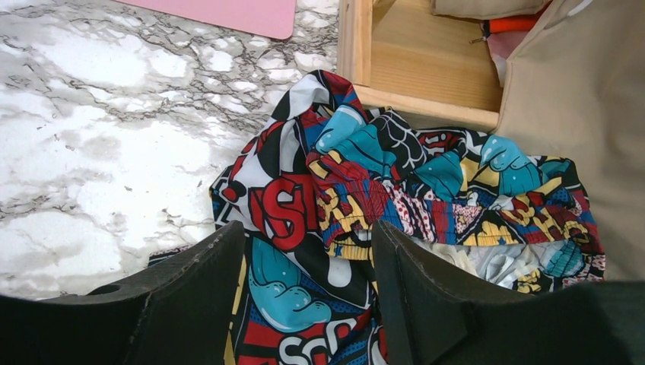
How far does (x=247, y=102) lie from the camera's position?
12.11 inches

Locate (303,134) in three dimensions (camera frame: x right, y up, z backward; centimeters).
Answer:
(-1.8, 4.2, -26.3)

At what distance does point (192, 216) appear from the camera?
278 millimetres

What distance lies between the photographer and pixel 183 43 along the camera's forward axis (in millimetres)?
299

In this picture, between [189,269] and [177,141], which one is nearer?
[189,269]

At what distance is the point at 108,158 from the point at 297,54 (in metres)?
0.196

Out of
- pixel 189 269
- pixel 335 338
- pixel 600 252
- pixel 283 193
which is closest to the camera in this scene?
pixel 189 269

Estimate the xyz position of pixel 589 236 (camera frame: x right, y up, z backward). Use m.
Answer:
(0.264, -0.050, -0.324)

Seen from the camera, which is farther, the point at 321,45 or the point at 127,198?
the point at 321,45

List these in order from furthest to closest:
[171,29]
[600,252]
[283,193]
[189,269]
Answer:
[600,252] → [171,29] → [283,193] → [189,269]

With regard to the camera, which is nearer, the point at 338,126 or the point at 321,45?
the point at 338,126

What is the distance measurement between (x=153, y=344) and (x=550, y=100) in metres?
0.406

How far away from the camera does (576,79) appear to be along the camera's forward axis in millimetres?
338

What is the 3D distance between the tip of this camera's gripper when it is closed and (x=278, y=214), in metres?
0.096

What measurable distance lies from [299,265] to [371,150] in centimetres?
10.6

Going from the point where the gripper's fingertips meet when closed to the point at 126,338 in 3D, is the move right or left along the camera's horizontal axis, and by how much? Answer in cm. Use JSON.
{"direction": "left", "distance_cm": 2.8}

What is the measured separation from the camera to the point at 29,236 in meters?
0.244

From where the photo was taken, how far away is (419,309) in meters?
0.078

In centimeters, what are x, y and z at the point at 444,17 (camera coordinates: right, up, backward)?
(14.1, 20.0, -38.5)

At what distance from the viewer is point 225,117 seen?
299 mm

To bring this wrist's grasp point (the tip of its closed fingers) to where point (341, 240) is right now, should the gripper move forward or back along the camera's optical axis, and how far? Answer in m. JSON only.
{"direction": "forward", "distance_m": 0.092}

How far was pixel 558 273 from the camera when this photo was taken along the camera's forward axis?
33.8 centimetres

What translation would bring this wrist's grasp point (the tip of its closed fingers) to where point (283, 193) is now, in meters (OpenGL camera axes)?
(-0.024, 0.013, -0.097)

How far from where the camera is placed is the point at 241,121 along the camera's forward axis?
30.3cm

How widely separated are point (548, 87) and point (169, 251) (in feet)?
1.313

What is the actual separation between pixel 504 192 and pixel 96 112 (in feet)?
1.255

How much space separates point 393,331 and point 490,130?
288 millimetres
